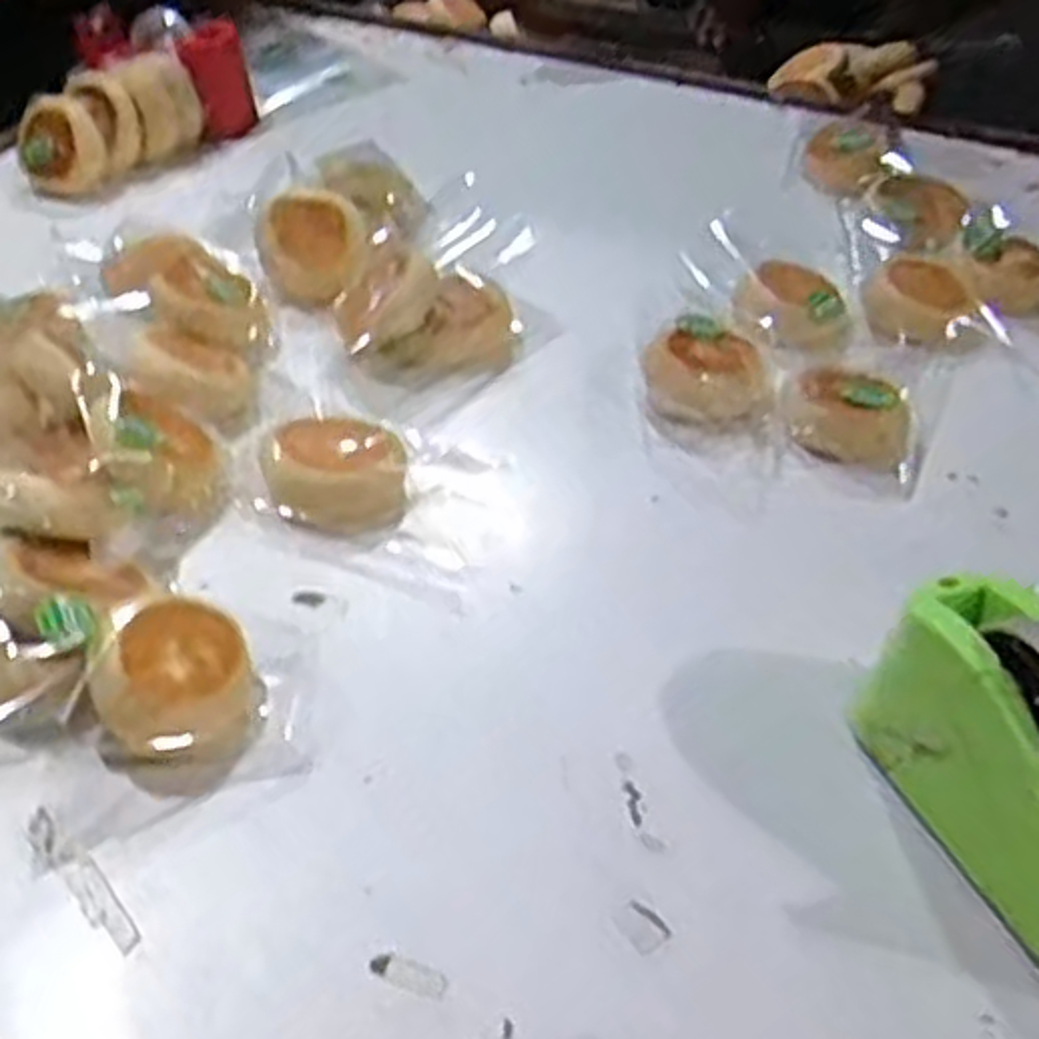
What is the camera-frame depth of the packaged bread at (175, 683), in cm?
66.6
